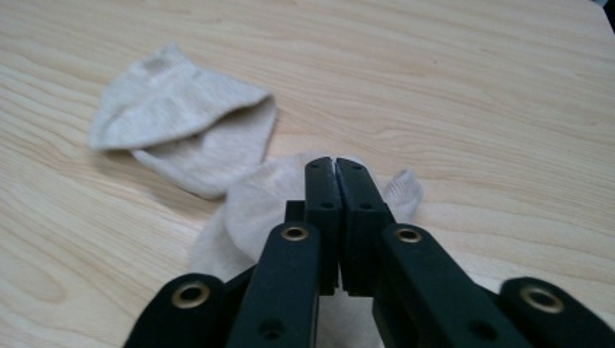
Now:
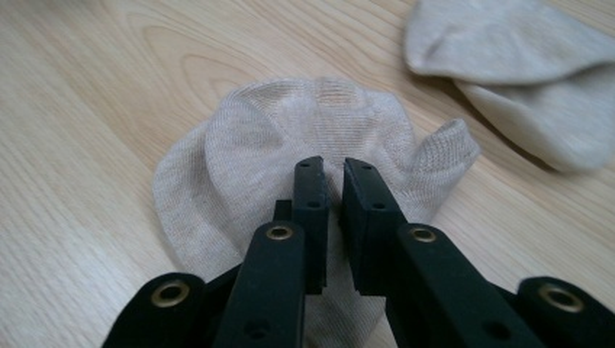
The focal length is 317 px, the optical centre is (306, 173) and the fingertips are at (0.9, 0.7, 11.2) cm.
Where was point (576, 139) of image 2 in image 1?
[216, 172]
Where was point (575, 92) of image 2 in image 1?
[230, 132]
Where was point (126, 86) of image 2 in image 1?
out of view
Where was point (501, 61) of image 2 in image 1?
[155, 126]
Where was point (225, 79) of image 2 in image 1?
out of view
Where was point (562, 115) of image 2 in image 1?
[214, 154]
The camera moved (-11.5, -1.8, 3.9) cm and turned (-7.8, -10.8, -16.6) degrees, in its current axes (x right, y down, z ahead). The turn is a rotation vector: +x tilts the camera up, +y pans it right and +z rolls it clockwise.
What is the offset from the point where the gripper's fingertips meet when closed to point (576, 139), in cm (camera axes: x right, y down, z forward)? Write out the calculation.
Match in image 1: (216, 172)
Lens distortion: small
Without the rotation = (216, 172) rotated by (7.8, 10.8, 16.6) degrees = (287, 113)
Parallax in x = 287 - 576 = -289 px
Pixels from centre = 287 - 306 = -19 px
Depth = (focal length * move right - pixels from centre * move ahead) / parallax = (317 * (-11.5) - (-19) * 3.9) / (-289) = (-3645.5 - (-74.1)) / (-289) = -3571.4 / (-289) = 12.4 cm
Right of the camera = (x - centre x) * depth / focal length = (576 - 306) * 12.4 / 317 = 10.6 cm
Down from the camera = (y - centre y) * depth / focal length = (139 - 173) * 12.4 / 317 = -1.3 cm
Offset = (right, down, depth) - fingertips = (10.6, -1.3, 12.4) - (0.9, 0.7, 11.2) = (9.7, -2.0, 1.2) cm
Between the fingers? no
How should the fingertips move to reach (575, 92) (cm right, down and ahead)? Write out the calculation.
Match in image 1: (230, 132)
Lens distortion: small
Without the rotation = (230, 132) rotated by (7.8, 10.8, 16.6) degrees = (310, 77)
Parallax in x = 310 - 575 = -265 px
Pixels from centre = 310 - 306 = 4 px
Depth = (focal length * move right - pixels from centre * move ahead) / parallax = (317 * (-11.5) - 4 * 3.9) / (-265) = (-3645.5 - 15.6) / (-265) = -3661.1 / (-265) = 13.8 cm
Right of the camera = (x - centre x) * depth / focal length = (575 - 306) * 13.8 / 317 = 11.7 cm
Down from the camera = (y - centre y) * depth / focal length = (92 - 173) * 13.8 / 317 = -3.5 cm
Offset = (right, down, depth) - fingertips = (11.7, -3.5, 13.8) - (0.9, 0.7, 11.2) = (10.8, -4.2, 2.6) cm
Between the fingers? no
